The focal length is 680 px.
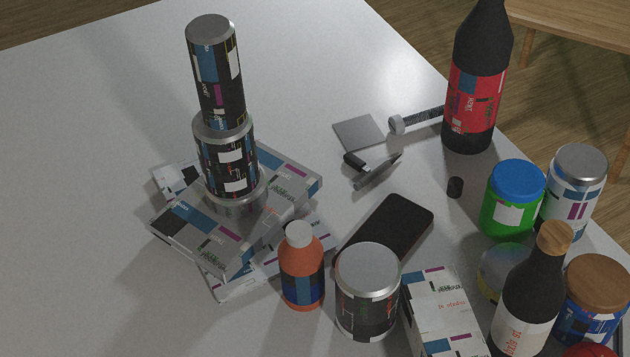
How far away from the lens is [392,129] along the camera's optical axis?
103.3cm

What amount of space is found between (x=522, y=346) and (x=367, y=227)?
10.49 inches

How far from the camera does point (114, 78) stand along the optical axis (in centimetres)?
115.3

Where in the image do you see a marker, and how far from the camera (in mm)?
(374,173), 976 mm

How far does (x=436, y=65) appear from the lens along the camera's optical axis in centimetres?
229.9

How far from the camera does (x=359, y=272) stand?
0.748m

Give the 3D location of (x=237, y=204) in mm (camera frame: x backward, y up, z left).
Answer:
(-878, -34, 100)

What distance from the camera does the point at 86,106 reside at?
110.8cm

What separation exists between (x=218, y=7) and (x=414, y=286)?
2.394ft

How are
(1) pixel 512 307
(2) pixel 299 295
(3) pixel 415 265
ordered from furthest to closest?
1. (3) pixel 415 265
2. (2) pixel 299 295
3. (1) pixel 512 307

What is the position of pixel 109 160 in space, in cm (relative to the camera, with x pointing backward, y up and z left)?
(-102.6, 2.7, 31.0)

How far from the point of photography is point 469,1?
2.541 meters

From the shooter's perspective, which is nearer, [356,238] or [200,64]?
[200,64]

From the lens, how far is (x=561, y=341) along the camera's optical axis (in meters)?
0.794

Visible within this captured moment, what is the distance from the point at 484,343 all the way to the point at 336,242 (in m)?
0.244

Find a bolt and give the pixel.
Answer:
(411,120)

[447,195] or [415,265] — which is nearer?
[415,265]

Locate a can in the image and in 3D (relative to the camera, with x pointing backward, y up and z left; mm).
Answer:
[217,71], at (-734, 116, 105)

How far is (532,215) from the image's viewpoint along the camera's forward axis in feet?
2.804

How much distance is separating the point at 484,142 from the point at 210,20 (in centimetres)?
46.5
